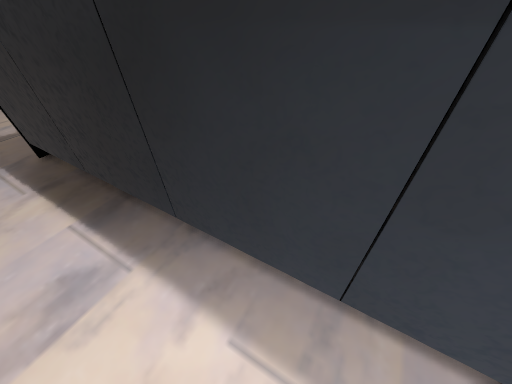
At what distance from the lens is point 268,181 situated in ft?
1.567

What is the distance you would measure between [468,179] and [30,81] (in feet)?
4.315

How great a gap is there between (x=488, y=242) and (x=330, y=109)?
30.8cm

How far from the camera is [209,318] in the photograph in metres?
0.683

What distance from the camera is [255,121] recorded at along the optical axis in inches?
15.87

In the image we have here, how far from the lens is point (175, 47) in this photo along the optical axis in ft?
1.306

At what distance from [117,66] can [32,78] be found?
22.62 inches

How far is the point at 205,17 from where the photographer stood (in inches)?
13.31

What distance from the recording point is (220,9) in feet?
1.049

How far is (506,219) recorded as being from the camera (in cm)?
29.0

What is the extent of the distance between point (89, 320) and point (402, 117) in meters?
0.973

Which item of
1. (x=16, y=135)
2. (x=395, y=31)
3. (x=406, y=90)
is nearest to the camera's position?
(x=395, y=31)

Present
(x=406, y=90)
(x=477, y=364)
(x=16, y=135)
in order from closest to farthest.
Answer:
(x=406, y=90) → (x=477, y=364) → (x=16, y=135)

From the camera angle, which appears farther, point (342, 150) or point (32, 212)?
point (32, 212)

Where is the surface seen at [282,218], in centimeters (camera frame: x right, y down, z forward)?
(6.5, 6.5, 52.7)

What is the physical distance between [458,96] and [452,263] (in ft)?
0.919

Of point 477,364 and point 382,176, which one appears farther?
point 477,364

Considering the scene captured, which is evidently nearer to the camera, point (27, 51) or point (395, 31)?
point (395, 31)

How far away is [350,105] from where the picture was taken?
0.306m

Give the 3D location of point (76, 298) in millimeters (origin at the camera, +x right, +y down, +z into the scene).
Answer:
(-617, 366, 736)

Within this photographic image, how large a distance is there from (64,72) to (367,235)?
94.5 centimetres

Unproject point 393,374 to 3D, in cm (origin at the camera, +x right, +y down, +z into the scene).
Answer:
(36.9, 48.9, 57.4)

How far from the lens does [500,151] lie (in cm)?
25.4
